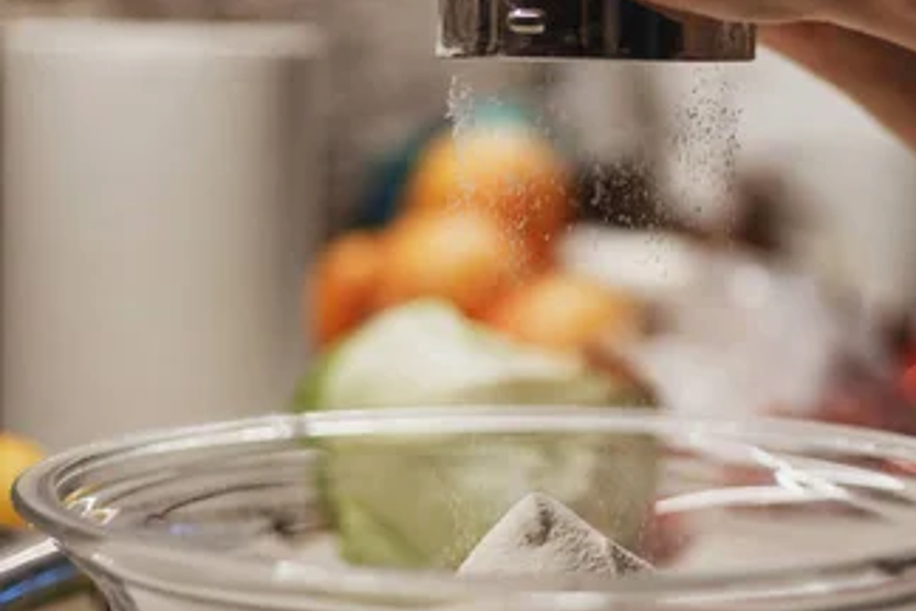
need distance the glass bowl rim @ (532, 592) to the green cabbage @ (467, 462)
Reply in plain English.
12.1 inches

the orange fruit @ (498, 182) further than 50 inches from cam
yes

How much distance separates the camera from the point at (448, 244)? Reply in plain English.
Roughly 60.3 inches.

What's the z-distance of the green cabbage @ (467, 462) from the camera? Reply in plain English.
About 43.4 inches from the camera.

